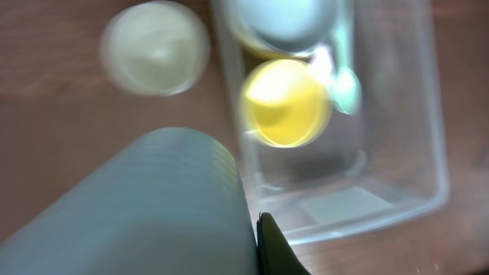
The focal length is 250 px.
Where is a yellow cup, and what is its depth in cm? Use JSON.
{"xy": [286, 102], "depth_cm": 24.6}
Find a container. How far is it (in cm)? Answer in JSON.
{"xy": [345, 186], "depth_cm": 33.0}
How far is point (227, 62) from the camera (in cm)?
29.9
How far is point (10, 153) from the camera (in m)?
0.267
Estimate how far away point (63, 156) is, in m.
0.275
